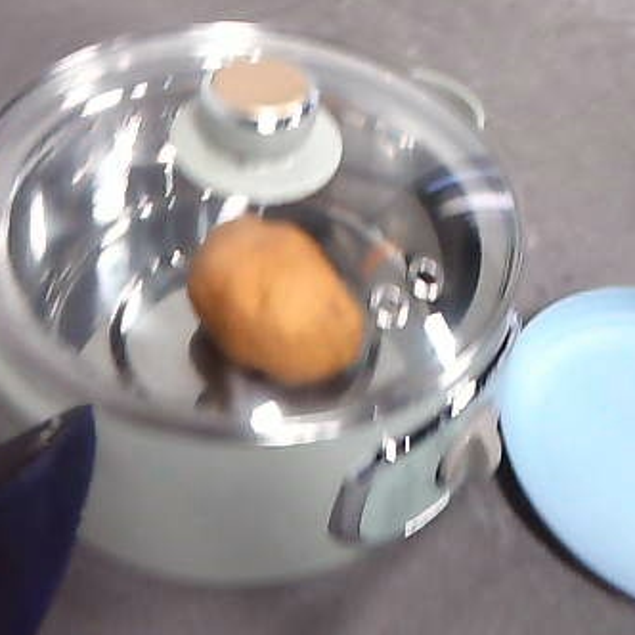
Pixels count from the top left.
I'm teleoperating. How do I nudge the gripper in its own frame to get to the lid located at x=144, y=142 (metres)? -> 0.122 to the left, 0.027 down, 0.306 forward
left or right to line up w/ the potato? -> left
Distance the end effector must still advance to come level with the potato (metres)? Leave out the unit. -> 0.239
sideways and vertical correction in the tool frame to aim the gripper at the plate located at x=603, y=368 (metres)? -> 0.125 to the right, 0.171 down
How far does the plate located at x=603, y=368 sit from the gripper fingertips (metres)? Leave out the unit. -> 0.401
